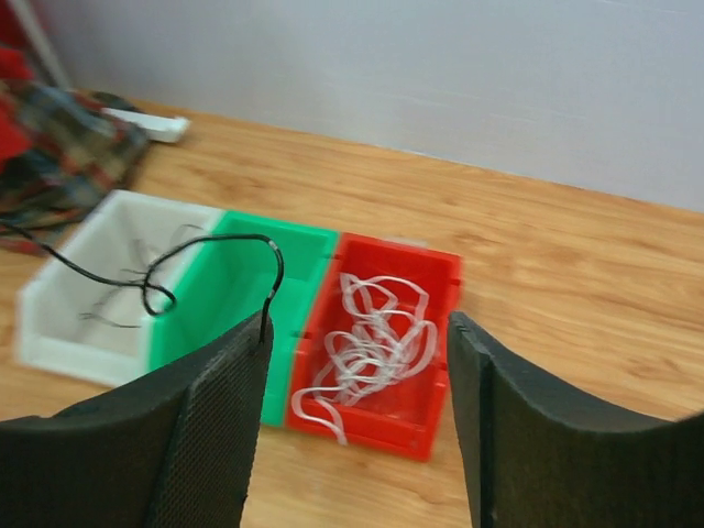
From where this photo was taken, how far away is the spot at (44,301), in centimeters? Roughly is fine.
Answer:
43 centimeters.
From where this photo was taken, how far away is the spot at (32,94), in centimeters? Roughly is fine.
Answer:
56 centimeters.
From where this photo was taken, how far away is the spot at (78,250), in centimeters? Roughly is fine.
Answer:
45 centimeters.
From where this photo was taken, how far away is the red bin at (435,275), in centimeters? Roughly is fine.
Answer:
45 centimeters.
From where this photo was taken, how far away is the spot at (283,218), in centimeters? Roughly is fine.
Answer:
59 centimeters.
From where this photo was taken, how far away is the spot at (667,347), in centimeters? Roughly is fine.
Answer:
47 centimeters.
